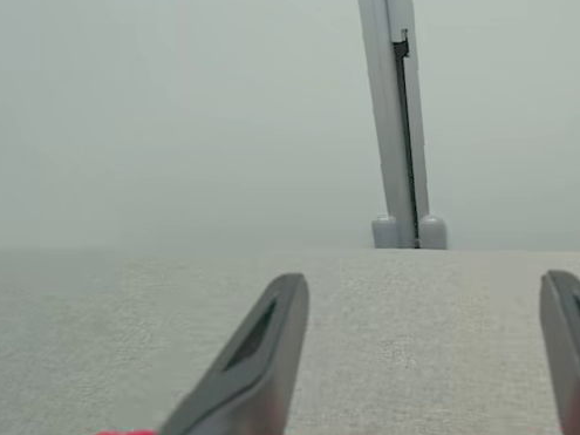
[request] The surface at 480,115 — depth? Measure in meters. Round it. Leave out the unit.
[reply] 0.74
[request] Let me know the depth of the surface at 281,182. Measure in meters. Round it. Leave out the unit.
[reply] 0.90
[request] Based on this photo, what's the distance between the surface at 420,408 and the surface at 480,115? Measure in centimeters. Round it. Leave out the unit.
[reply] 52
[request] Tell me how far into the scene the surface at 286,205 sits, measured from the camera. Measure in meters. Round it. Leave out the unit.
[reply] 0.92
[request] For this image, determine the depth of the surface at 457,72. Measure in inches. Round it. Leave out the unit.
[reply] 29
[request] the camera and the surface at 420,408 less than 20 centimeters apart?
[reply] nope
